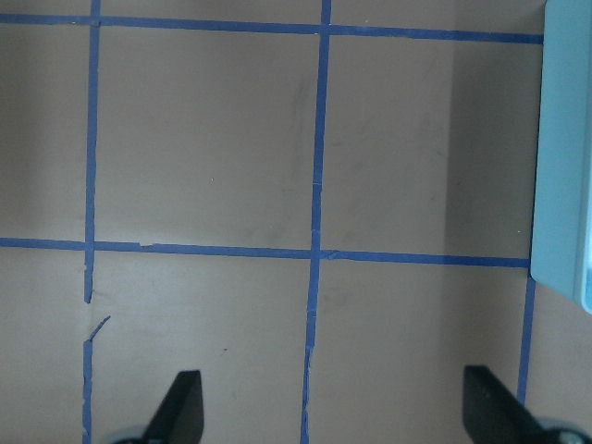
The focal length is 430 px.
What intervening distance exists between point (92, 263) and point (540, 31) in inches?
21.34

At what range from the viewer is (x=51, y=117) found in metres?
0.460

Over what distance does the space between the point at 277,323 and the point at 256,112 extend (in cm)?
23.0

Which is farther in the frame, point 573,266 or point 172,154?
point 172,154

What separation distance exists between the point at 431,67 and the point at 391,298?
0.826 feet

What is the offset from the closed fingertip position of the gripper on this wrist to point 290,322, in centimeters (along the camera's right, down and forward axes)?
(-2.0, 5.3, 31.5)

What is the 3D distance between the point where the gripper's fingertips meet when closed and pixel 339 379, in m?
0.342

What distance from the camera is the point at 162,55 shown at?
45.5 cm

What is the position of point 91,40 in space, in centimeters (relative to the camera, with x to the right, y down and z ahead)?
(-21.9, -19.3, 45.4)

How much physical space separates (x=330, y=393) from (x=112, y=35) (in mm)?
454

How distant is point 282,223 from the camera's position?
0.467 metres

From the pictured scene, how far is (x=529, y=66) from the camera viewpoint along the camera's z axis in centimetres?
45.6

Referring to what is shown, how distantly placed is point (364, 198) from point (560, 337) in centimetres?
26.7

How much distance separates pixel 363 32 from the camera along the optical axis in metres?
0.453

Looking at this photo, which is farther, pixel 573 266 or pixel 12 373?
pixel 12 373

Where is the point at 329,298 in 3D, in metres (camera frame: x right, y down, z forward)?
(0.035, 0.084, 0.473)

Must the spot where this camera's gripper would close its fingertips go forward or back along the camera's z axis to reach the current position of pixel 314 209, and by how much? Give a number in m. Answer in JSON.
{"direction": "forward", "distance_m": 0.306}

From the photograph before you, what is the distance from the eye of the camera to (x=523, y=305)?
0.474 metres

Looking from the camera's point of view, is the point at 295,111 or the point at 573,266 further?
the point at 295,111

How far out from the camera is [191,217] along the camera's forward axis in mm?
467

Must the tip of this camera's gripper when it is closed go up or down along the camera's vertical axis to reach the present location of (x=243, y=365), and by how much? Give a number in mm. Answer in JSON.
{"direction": "down", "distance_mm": 102}

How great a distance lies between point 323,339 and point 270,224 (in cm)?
14.1

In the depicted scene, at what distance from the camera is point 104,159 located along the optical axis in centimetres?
46.3

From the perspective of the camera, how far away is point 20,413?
48.3cm

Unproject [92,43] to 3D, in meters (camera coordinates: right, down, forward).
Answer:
(-0.217, -0.190, 0.454)
